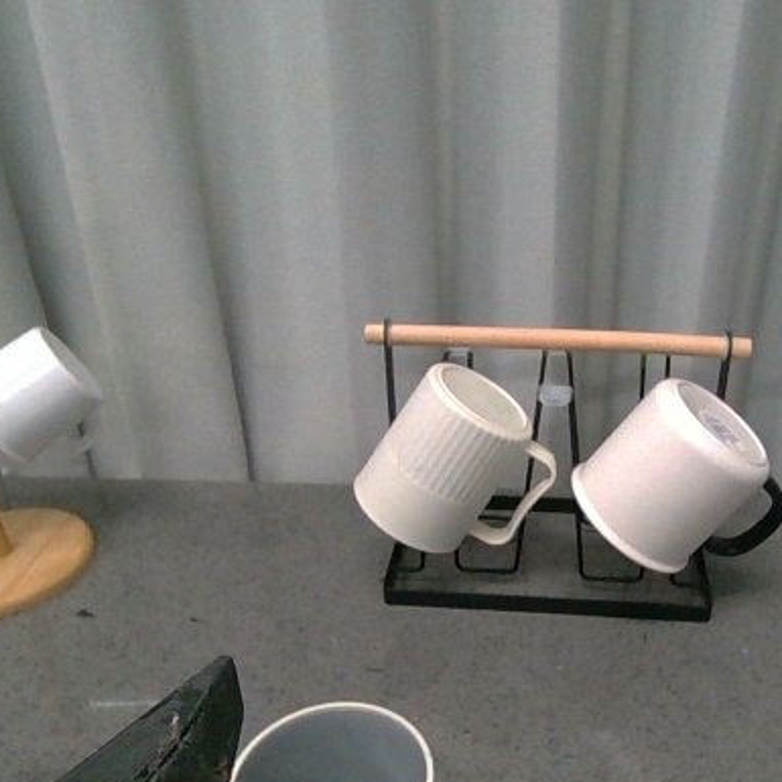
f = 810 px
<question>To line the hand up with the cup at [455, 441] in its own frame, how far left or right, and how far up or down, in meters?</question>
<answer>left 0.030, then down 0.142</answer>
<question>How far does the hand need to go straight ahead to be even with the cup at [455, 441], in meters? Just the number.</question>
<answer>0.356</answer>
